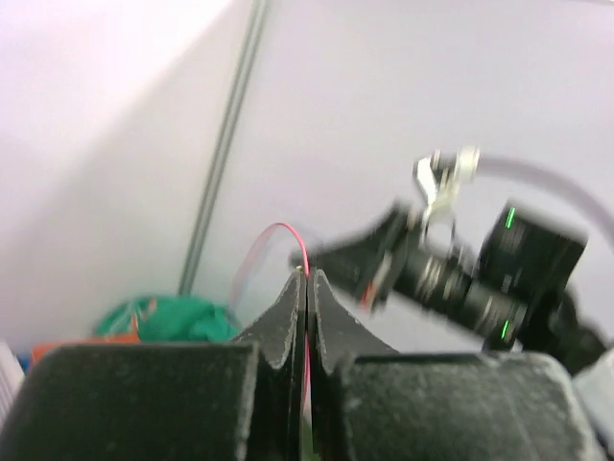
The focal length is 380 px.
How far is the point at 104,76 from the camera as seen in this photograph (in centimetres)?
63.5

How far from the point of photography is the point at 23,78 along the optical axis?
0.543 m

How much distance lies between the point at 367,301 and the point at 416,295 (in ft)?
0.139

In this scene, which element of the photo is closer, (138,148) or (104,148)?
(104,148)

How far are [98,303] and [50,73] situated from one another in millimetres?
487

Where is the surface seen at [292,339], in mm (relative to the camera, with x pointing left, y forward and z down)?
(4, 81, 23)

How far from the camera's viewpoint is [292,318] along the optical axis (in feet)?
0.308

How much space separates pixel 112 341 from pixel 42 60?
51.7 centimetres

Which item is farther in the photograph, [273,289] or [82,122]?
[273,289]

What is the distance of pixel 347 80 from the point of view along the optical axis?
0.790 metres

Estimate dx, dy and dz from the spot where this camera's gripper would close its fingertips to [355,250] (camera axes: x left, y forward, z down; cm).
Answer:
(-4.2, 20.1, -0.2)

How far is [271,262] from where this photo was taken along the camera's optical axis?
921mm

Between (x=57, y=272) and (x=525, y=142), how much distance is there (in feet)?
2.956

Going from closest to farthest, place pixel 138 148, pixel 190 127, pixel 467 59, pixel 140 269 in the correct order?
pixel 467 59
pixel 138 148
pixel 190 127
pixel 140 269

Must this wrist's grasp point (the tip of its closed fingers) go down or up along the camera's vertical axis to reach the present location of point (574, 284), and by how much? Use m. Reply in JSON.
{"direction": "down", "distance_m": 0.073}

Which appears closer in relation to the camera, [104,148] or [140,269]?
[104,148]

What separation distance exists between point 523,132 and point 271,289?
2.067 feet

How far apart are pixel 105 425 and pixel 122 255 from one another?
2.966ft

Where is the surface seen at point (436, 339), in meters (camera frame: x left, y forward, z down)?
(-0.252, 0.758, 0.218)

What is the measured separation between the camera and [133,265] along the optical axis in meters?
0.873

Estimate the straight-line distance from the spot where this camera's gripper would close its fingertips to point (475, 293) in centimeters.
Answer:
21.4

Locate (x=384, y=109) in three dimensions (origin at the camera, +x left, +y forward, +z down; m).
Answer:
(-0.146, 0.763, -0.248)

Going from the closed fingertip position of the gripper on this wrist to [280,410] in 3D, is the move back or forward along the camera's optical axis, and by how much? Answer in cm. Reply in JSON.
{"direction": "back", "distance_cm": 9.6}

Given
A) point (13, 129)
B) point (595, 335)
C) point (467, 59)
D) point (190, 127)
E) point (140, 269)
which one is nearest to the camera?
point (595, 335)

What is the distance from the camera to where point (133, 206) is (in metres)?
0.804

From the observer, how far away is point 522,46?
647mm

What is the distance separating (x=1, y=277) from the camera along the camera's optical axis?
2.079ft
